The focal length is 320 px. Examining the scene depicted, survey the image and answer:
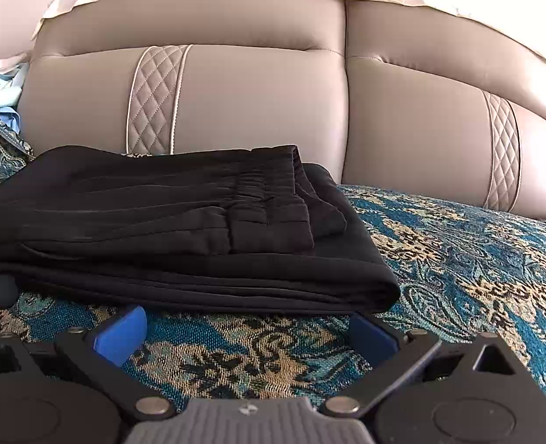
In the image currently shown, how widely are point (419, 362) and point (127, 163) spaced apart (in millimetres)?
325

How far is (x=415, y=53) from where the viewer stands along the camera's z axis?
1.829 feet

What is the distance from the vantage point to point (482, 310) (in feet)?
0.59

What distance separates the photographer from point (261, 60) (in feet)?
1.75

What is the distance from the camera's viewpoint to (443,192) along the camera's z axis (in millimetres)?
554

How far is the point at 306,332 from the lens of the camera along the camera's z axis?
158 mm

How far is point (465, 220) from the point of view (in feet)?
1.11

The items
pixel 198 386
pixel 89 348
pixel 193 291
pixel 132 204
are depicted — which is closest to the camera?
pixel 89 348

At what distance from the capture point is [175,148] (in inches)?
20.65

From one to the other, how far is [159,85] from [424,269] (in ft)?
1.65

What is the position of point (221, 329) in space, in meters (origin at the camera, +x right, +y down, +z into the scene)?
(-0.025, 0.053, 0.154)

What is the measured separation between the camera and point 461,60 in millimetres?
548

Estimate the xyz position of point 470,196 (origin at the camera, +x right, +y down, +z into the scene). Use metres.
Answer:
(0.387, -0.051, 0.552)

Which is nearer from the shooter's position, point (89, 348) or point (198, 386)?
point (89, 348)

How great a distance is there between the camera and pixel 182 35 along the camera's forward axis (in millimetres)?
539

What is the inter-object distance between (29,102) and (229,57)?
0.44 meters

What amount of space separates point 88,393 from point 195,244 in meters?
0.12

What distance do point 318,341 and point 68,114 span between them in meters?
0.61

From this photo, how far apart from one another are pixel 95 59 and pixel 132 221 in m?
0.55

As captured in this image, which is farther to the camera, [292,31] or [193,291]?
[292,31]

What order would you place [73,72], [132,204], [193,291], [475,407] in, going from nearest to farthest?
1. [475,407]
2. [193,291]
3. [132,204]
4. [73,72]

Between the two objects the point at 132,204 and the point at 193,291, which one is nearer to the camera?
the point at 193,291

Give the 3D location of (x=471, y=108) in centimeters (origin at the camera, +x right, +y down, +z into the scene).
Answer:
(40.0, -22.6, 53.5)
